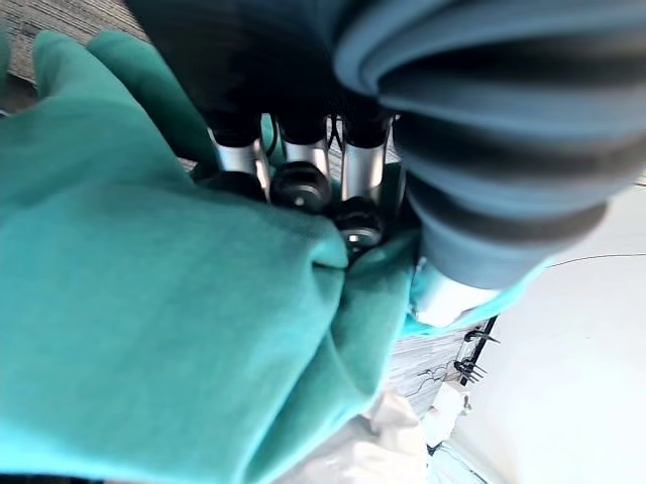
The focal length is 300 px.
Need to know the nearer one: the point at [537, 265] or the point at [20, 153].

Depth-wise, of the point at [537, 265] and the point at [20, 153], the nearer is the point at [537, 265].

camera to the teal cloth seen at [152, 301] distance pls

The photo places the teal cloth seen at [152, 301] at a depth of 75 millimetres.

